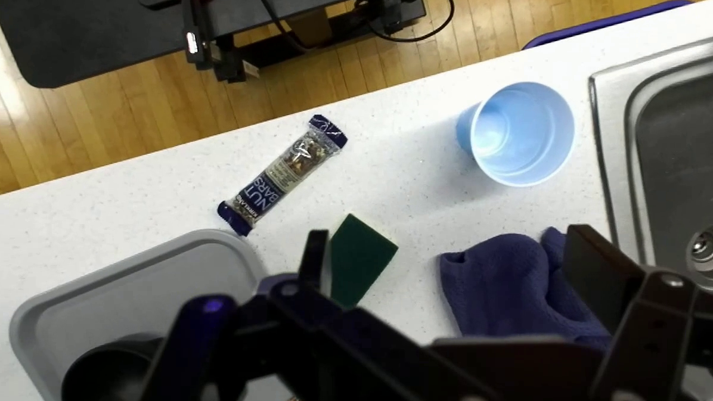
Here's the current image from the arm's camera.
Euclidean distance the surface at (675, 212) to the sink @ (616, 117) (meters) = 0.27
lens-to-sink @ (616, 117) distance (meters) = 0.48
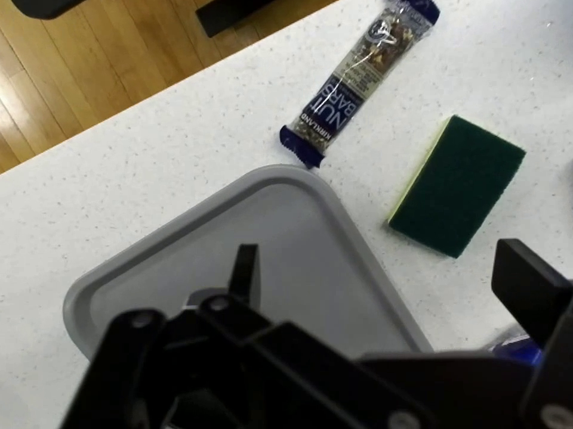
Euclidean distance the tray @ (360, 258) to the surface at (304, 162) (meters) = 0.10
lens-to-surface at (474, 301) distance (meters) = 0.42
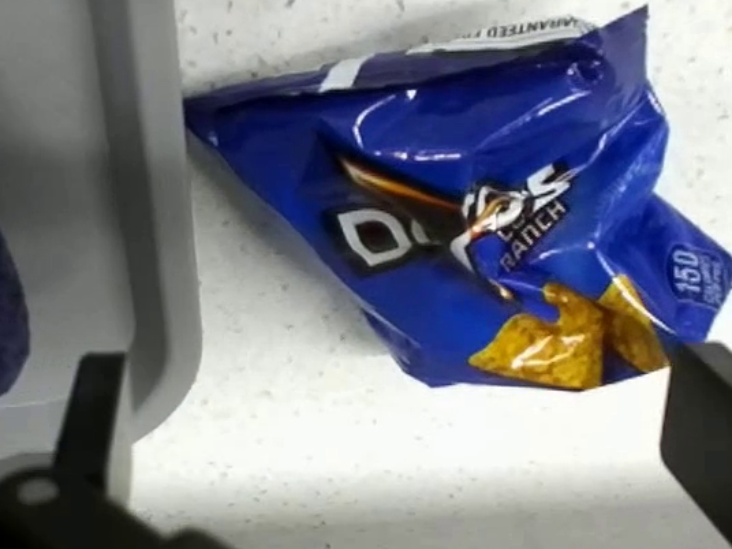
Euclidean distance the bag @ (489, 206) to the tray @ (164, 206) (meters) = 0.09
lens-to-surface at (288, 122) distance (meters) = 0.25
